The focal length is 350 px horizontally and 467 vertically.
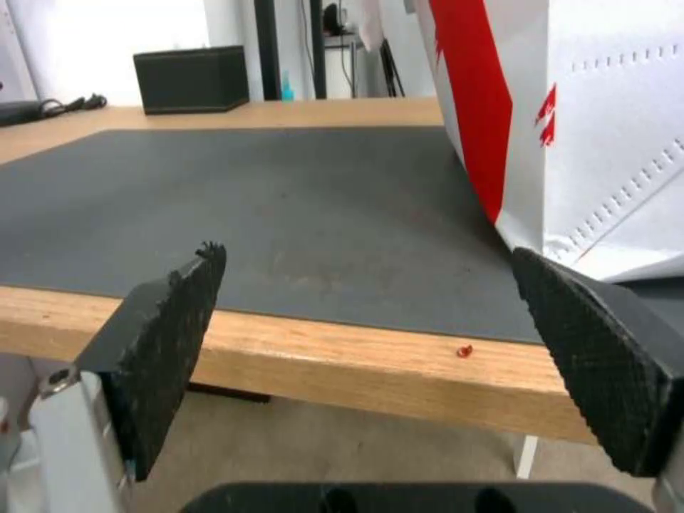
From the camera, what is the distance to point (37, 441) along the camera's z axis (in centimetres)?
6.2

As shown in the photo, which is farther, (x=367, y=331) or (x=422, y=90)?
(x=422, y=90)

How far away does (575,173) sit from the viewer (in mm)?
186

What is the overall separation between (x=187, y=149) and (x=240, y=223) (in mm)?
267

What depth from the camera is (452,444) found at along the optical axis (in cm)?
107.4

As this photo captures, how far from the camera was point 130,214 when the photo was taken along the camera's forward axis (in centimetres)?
35.1

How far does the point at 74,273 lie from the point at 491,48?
32.2 cm

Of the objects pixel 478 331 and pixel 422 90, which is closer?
pixel 478 331

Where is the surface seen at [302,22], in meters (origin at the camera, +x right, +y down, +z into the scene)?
(-0.169, -0.737, 1.437)

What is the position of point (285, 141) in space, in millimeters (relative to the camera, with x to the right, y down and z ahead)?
(-88, -133, 527)

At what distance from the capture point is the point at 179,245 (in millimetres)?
292

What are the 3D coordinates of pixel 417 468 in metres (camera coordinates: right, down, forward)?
(0.222, 0.468, 1.026)

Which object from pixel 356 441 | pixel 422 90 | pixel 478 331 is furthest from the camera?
pixel 422 90

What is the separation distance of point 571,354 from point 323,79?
58.71 inches

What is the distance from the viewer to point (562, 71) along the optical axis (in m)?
0.173

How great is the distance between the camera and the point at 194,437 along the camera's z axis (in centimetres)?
114.8

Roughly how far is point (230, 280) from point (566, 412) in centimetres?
20.8

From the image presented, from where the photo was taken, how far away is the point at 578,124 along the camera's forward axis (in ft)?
0.585

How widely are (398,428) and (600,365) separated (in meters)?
1.117

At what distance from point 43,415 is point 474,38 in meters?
0.233

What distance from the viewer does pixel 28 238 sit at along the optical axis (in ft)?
1.073

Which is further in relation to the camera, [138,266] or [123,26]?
[123,26]

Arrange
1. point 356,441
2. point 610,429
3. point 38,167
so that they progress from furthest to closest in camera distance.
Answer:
point 356,441 > point 38,167 > point 610,429
